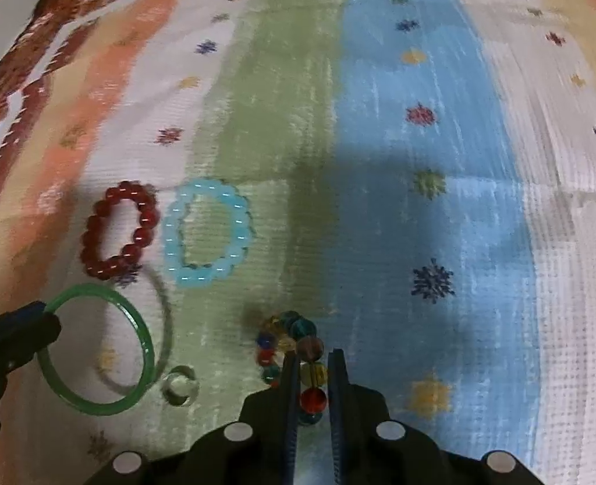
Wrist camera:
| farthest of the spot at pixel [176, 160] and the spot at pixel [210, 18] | spot at pixel [210, 18] |
